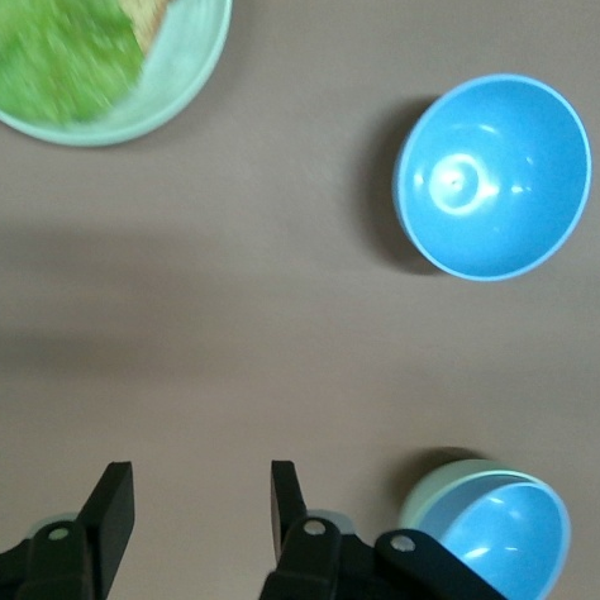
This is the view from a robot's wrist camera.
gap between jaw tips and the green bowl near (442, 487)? 294 mm
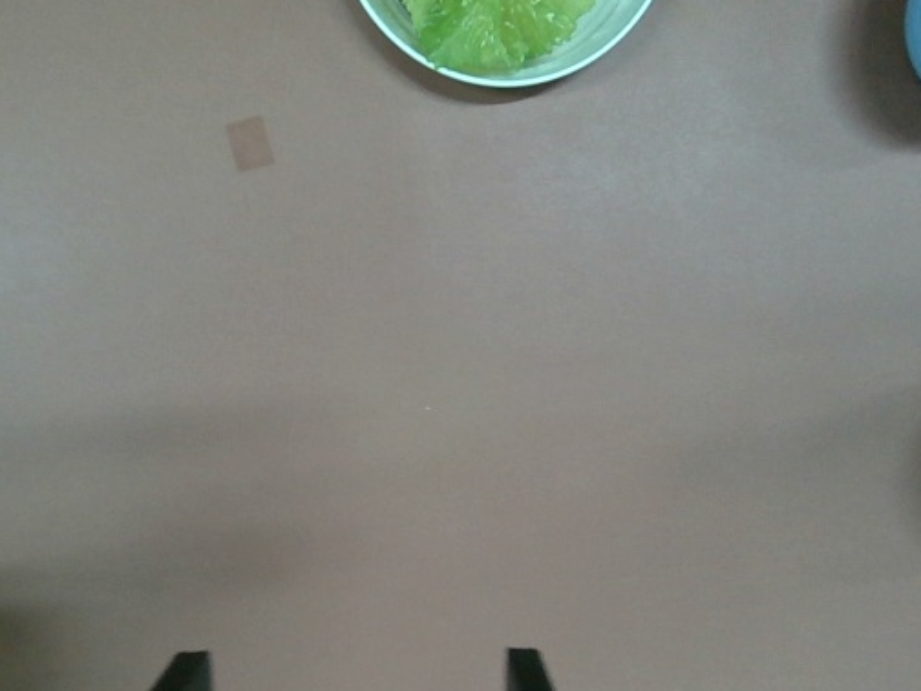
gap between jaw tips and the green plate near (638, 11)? 403 mm
